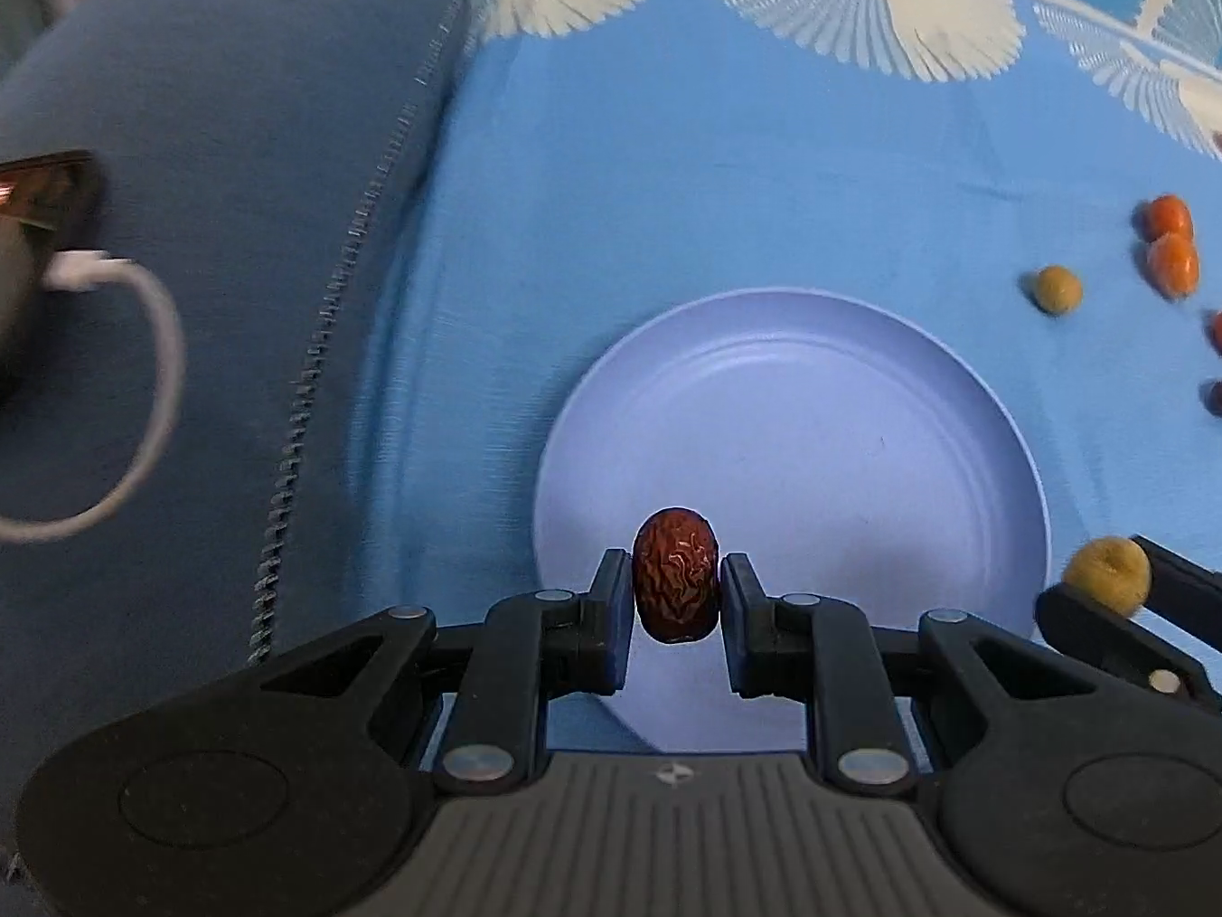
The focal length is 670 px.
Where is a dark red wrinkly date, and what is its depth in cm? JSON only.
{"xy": [677, 549], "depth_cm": 13.6}
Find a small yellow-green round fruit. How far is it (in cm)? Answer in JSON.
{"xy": [1108, 569], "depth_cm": 14.6}
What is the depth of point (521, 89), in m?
0.369
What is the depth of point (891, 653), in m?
0.090
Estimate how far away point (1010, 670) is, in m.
0.081
